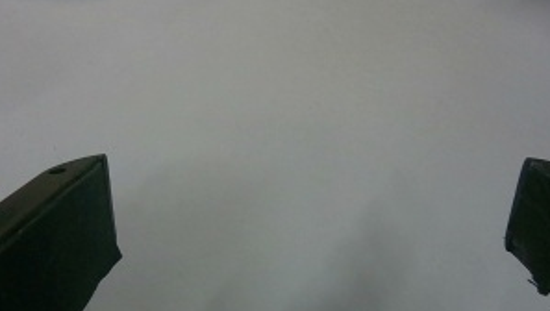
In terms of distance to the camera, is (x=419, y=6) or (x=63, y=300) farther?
(x=419, y=6)

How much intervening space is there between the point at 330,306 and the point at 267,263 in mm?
26

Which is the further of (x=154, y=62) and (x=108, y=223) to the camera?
(x=154, y=62)

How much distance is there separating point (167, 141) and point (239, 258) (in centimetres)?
6.0

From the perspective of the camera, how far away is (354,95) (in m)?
0.206

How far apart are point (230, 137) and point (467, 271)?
0.363 feet

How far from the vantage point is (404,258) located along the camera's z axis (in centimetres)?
15.6

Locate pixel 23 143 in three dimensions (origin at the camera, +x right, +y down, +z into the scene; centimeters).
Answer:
(-10.1, -0.5, 15.9)

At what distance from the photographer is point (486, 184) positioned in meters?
0.184

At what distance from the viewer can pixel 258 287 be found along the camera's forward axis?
0.461 feet

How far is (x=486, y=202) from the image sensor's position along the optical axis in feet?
0.585

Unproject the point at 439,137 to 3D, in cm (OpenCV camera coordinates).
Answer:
(8.1, -0.9, 19.7)

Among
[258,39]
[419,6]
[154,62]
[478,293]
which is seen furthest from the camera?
[419,6]

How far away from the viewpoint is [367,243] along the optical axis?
0.157m

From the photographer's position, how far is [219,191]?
0.161 m

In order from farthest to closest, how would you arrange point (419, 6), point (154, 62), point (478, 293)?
1. point (419, 6)
2. point (154, 62)
3. point (478, 293)

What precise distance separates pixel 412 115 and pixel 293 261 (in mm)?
102

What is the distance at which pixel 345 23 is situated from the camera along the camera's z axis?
0.794 feet

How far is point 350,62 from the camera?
8.70 inches

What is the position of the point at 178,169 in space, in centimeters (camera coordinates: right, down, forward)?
(-3.9, 0.6, 16.4)

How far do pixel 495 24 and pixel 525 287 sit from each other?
184 mm

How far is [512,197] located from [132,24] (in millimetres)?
206

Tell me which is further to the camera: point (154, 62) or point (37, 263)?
point (154, 62)
